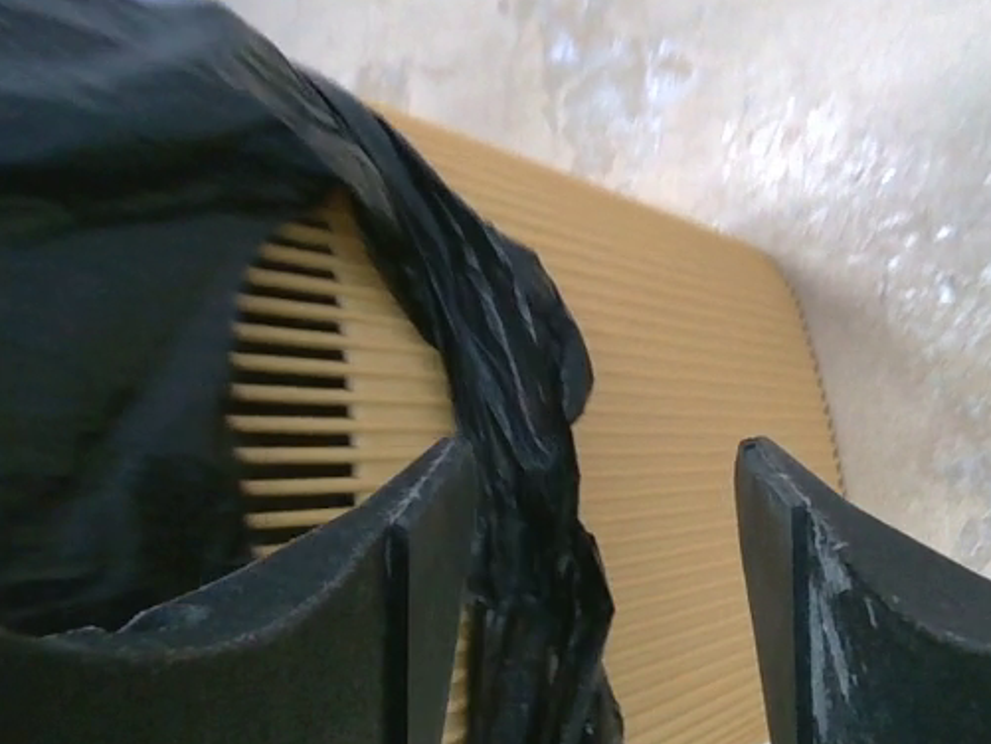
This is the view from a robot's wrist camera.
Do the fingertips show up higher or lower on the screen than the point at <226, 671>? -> higher
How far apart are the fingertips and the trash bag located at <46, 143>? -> around 4.0 inches
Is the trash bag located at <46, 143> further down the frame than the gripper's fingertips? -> no
